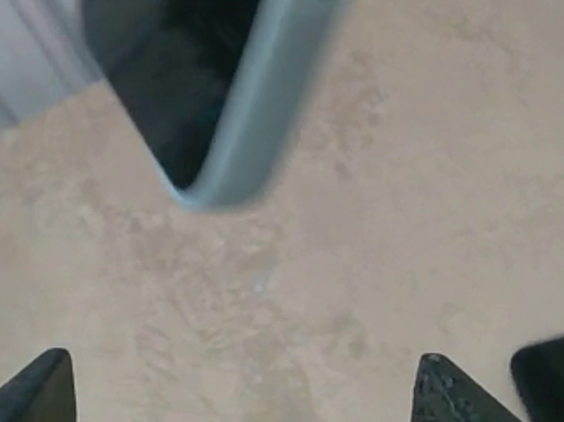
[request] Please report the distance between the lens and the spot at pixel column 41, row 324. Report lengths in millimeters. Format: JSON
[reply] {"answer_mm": 497}
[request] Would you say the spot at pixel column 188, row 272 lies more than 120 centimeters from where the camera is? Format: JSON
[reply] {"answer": false}
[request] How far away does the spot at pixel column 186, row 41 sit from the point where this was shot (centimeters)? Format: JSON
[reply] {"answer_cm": 11.2}
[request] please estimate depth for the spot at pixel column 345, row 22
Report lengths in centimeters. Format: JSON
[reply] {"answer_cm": 61.8}
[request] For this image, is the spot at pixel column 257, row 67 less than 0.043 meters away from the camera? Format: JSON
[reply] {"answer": false}
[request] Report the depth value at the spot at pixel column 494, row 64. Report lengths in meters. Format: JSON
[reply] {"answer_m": 0.520}
